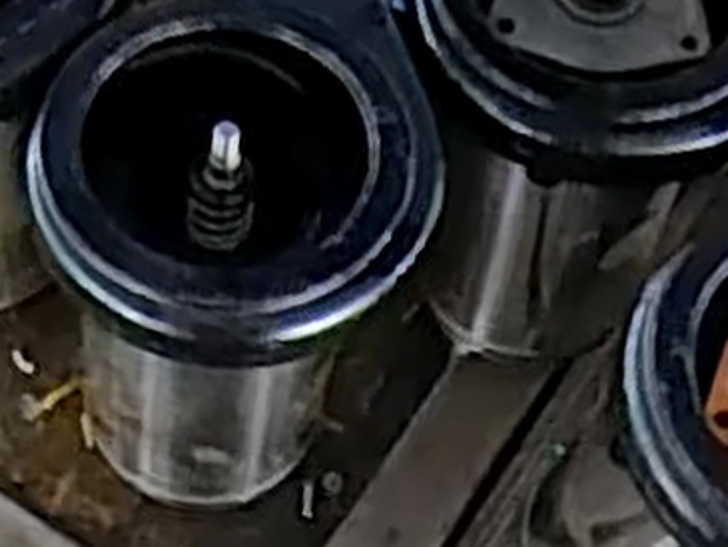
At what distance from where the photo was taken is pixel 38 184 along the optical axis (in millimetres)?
462

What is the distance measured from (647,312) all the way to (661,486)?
0.049m

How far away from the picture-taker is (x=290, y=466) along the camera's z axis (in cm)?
60.9

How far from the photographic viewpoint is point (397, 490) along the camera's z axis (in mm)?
614

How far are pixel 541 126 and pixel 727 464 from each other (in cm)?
12.2

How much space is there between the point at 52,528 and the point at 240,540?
71 mm

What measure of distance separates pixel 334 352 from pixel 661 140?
0.195 metres

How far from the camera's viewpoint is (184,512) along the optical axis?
61.0 centimetres

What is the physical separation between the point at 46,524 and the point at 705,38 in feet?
0.964

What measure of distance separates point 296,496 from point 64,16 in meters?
0.214

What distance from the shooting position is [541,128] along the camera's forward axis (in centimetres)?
50.0

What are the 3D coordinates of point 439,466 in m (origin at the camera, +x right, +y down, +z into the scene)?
(0.029, 0.074, 0.620)

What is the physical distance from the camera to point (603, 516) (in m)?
0.541

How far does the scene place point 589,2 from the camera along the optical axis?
20.34 inches

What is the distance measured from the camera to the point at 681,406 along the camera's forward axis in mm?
443

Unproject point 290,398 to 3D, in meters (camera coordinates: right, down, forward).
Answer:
(-0.025, 0.043, 0.550)

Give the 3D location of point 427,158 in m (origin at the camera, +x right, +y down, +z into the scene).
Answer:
(0.019, -0.034, 0.481)

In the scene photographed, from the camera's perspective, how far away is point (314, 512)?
0.611m
